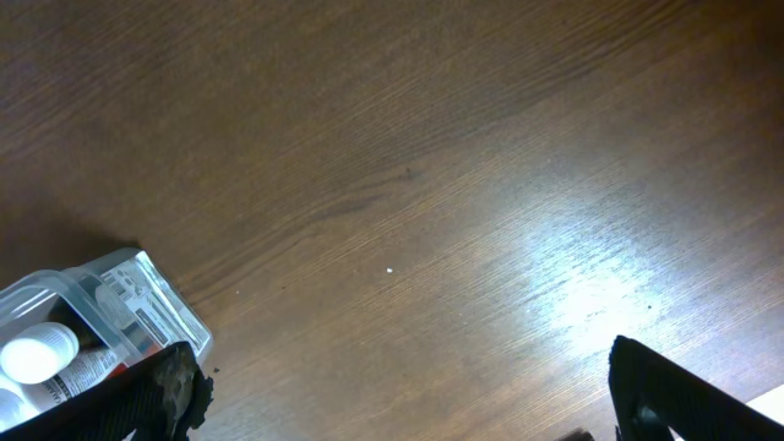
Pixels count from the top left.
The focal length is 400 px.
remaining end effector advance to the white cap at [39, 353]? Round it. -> 0.10 meters more.
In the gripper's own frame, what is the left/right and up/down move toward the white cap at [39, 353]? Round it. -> Move 0.20 meters to the left and 0.09 meters down.
